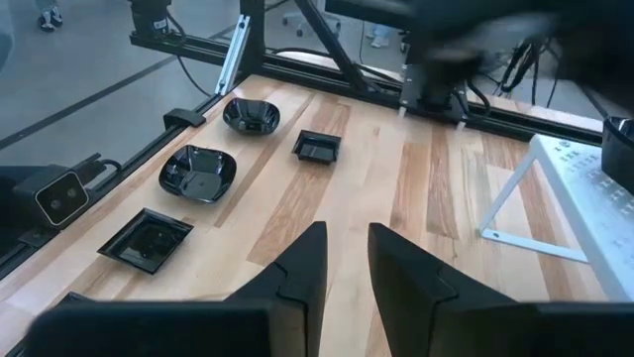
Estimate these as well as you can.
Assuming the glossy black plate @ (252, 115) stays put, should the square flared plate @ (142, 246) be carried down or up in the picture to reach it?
up
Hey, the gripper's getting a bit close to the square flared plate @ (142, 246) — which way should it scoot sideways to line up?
left
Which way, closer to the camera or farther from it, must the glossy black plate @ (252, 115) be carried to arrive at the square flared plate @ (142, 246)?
closer
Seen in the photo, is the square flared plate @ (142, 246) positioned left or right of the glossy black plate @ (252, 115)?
left
